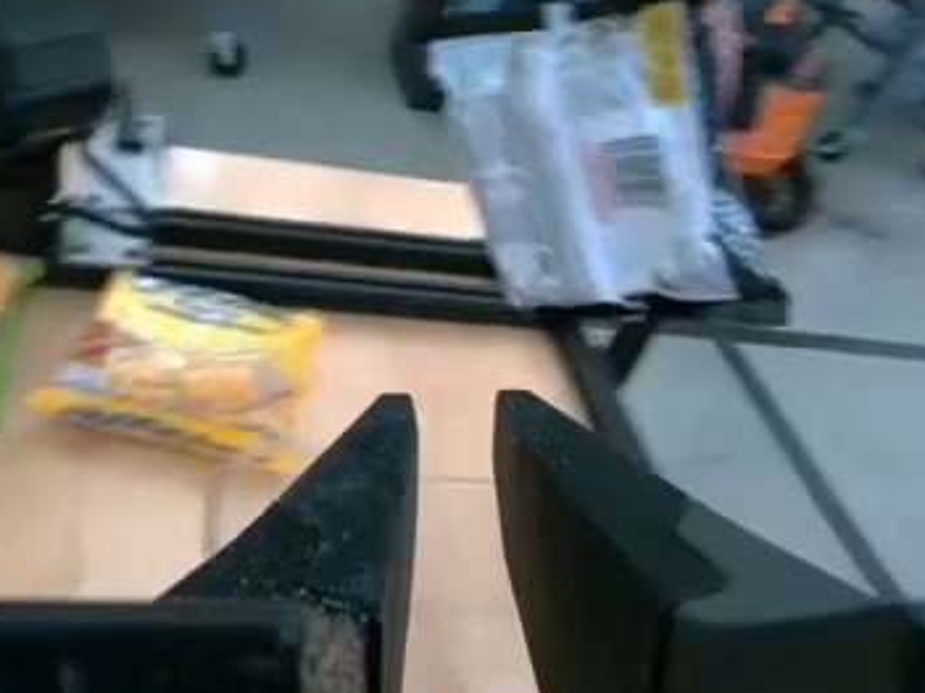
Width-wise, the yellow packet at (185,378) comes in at 121 mm.
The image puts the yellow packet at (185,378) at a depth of 439 mm.
